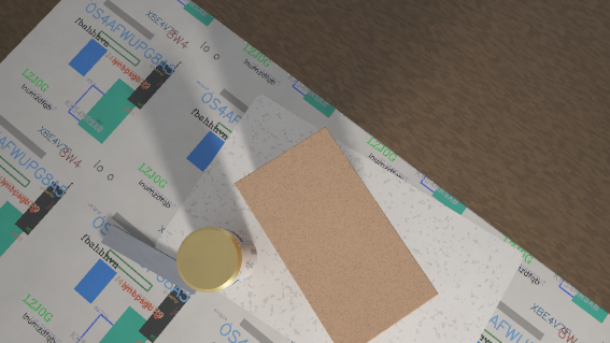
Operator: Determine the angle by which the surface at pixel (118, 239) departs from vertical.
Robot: 90°
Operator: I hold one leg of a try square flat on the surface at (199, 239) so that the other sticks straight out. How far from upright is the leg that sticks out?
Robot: 1°
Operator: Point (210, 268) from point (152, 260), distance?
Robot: 6.0 in
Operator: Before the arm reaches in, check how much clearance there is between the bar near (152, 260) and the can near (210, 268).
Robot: 0.3 in
